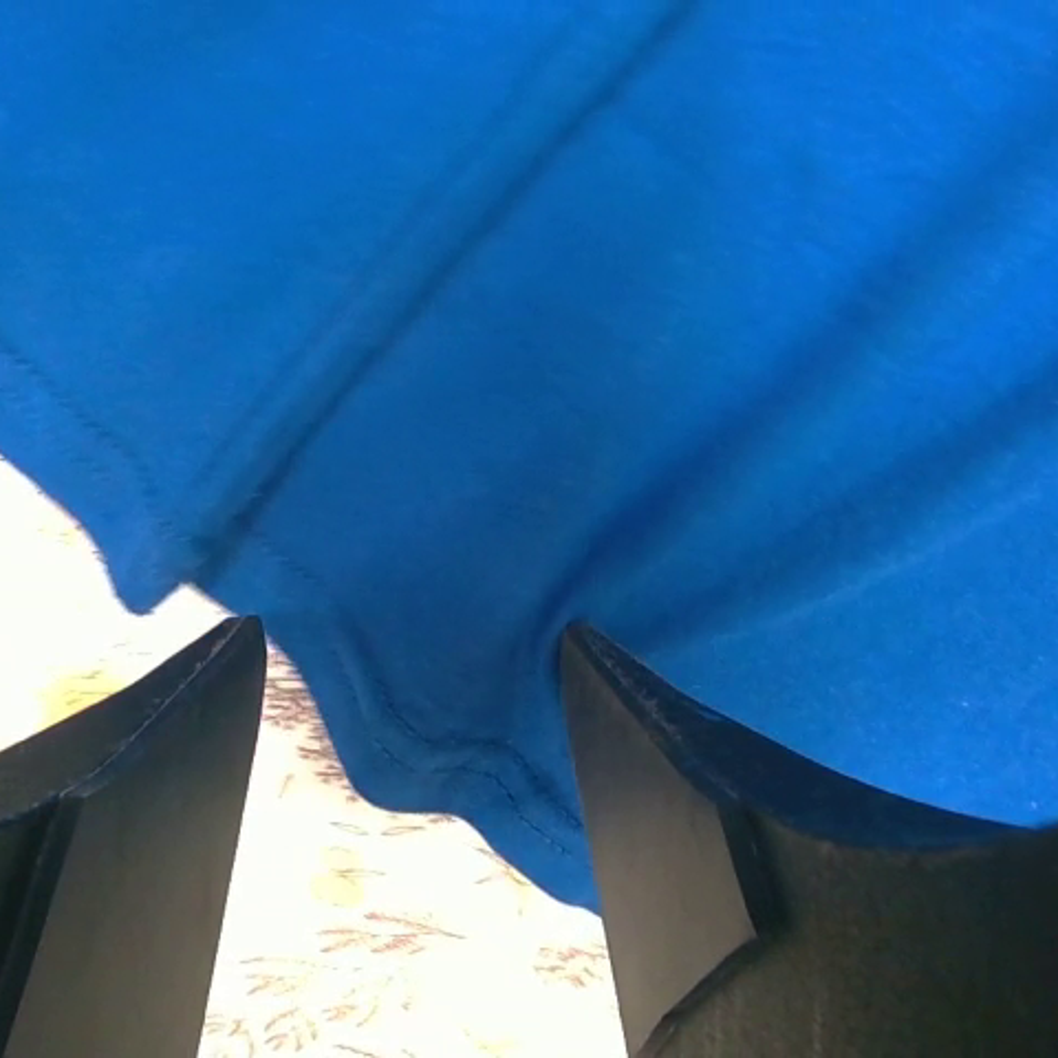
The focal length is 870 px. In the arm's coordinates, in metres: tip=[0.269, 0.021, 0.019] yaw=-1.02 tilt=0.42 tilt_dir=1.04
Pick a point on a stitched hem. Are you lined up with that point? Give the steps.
Stitched hem: pixel (457, 763)
Going straight down, the gripper lands at: (417, 618)
Offset right in the image ≈ 0.008 m
Offset up in the image ≈ -0.032 m
Image right, in the arm's axes = (cos(yaw), sin(yaw)) = (cos(-1.02), sin(-1.02)) = (0.523, -0.852)
Image up, in the arm's axes = (-sin(yaw), cos(yaw)) = (0.852, 0.523)
Move = offset right × image right + offset up × image up = 0.008 × (0.523, -0.852) + (-0.032) × (0.852, 0.523) = (-0.023, -0.024) m
Goal = tip + move = (0.269, 0.021) + (-0.023, -0.024) = (0.246, -0.003) m
Distance to move = √((-0.023)² + (-0.024)²) = 0.033 m
Lined up (within 0.02 m)? 0.033 ≥ 0.02, so no
